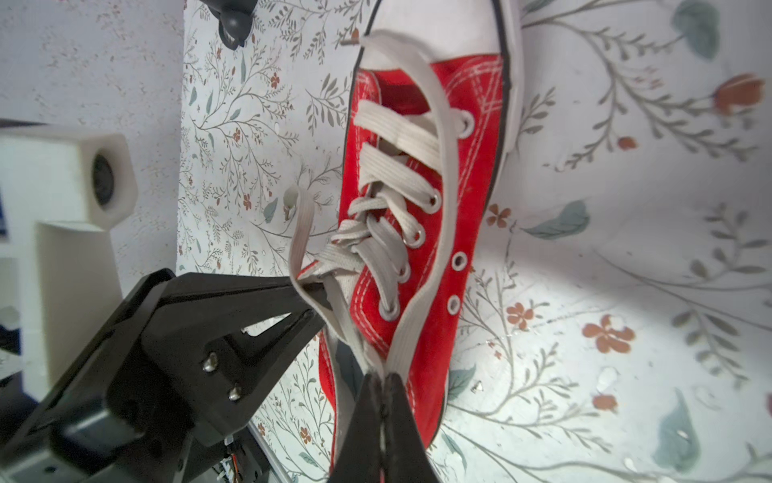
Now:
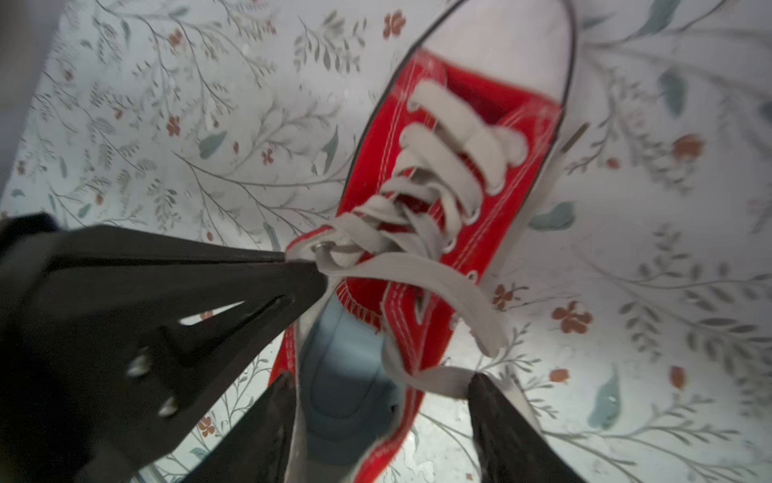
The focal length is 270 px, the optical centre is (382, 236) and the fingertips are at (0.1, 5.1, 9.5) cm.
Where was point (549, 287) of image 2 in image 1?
[574, 300]
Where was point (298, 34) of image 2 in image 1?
[308, 104]
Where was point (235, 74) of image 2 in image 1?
[275, 150]
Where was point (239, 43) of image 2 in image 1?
[272, 125]
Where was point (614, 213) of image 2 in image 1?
[640, 203]
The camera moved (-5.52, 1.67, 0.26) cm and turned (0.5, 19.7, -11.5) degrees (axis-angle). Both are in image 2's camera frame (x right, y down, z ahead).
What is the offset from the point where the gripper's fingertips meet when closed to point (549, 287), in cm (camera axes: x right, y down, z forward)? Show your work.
Match in image 1: (574, 300)
Lens distortion: small
Without the rotation = (574, 300) rotated by (-0.5, -19.7, 11.5) degrees = (445, 316)
Parallax in x = 445 - 549 = -104 px
Pixels from centre = 445 - 382 = 63 px
Depth = (focal length × move right - pixels from centre × move ahead) / parallax = (270 × (-5.52) - 63 × 0.26) / (-104) = (-1490.4 - 16.38) / (-104) = -1506.78 / (-104) = 14.5 cm
Right of the camera ≈ 9.0 cm
Down from the camera ≈ 2.5 cm
Offset = (right, down, depth) - fingertips = (9.0, 2.5, 14.5) - (0.1, 5.1, 9.5) = (8.9, -2.6, 5.0) cm
Between the fingers? no
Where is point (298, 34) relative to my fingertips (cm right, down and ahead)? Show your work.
Match in image 1: (308, 104)
Lens distortion: small
Without the rotation = (308, 104) rotated by (-0.5, -19.7, 11.5) degrees = (229, 63)
Parallax in x = 229 - 298 = -69 px
Pixels from centre = 229 - 382 = -153 px
Depth = (focal length × move right - pixels from centre × move ahead) / parallax = (270 × (-5.52) - (-153) × 0.26) / (-69) = (-1490.4 - (-39.78)) / (-69) = -1450.62 / (-69) = 21.0 cm
Right of the camera ≈ -6.5 cm
Down from the camera ≈ -14.6 cm
Offset = (right, down, depth) - fingertips = (-6.5, -14.6, 21.0) - (0.1, 5.1, 9.5) = (-6.6, -19.7, 11.5) cm
Between the fingers? no
